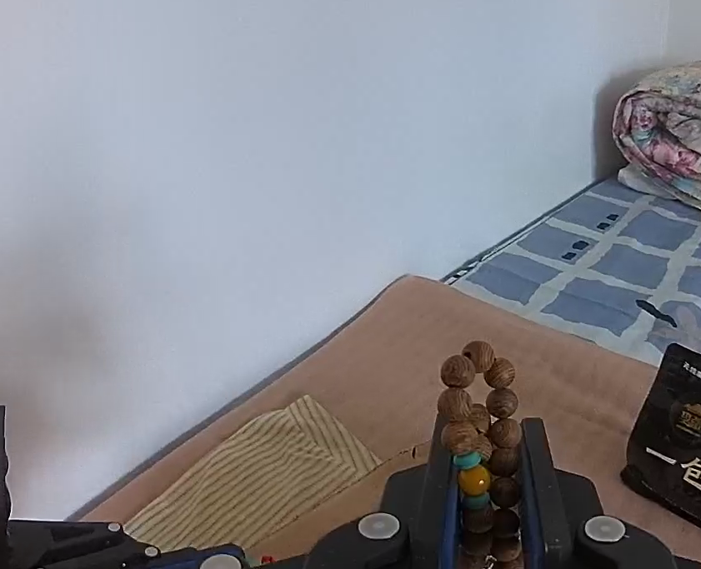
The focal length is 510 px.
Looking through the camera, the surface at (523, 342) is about 604 millimetres away.
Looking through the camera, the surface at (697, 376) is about 343 millimetres away.
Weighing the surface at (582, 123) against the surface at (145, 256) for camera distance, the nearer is the surface at (145, 256).
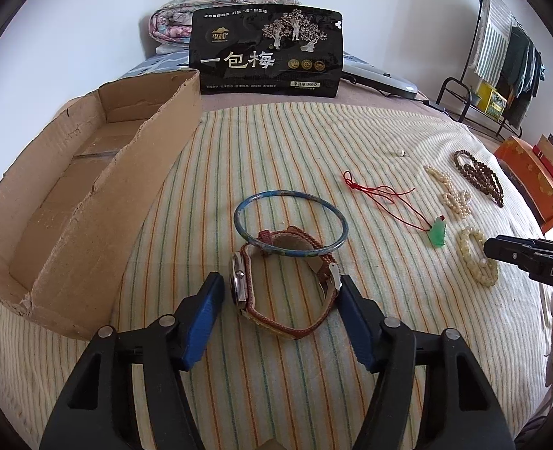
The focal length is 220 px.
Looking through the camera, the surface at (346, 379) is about 91 millimetres away.
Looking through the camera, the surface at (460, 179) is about 205 millimetres away.
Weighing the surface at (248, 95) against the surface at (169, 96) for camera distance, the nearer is the surface at (169, 96).
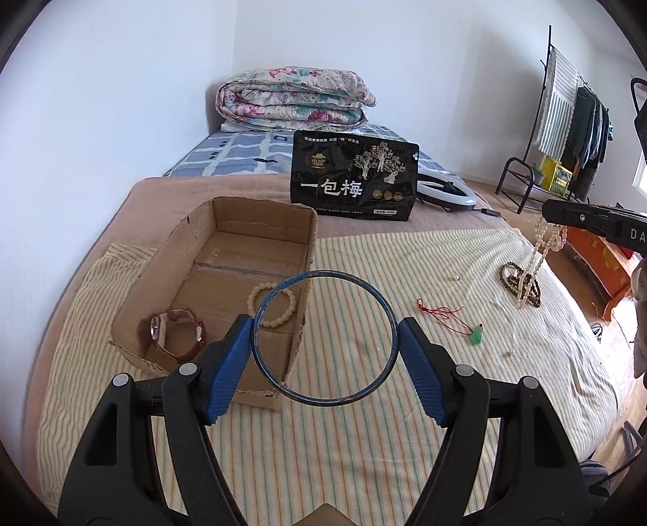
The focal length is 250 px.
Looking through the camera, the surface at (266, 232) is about 371 millimetres away.
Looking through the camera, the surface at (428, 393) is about 71 millimetres away.
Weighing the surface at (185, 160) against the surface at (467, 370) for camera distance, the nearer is the surface at (467, 370).
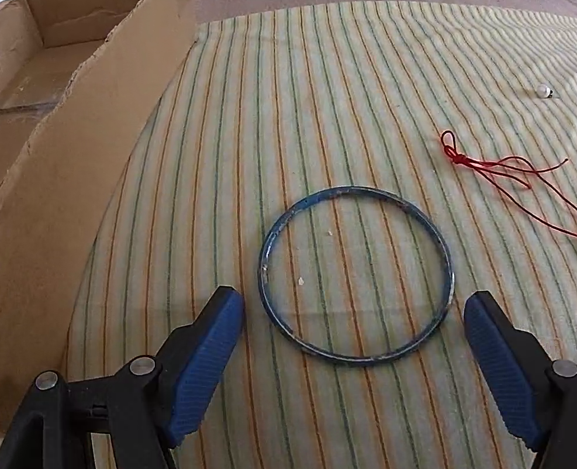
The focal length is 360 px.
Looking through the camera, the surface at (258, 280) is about 127 millimetres away.
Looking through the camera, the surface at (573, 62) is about 191 millimetres away.
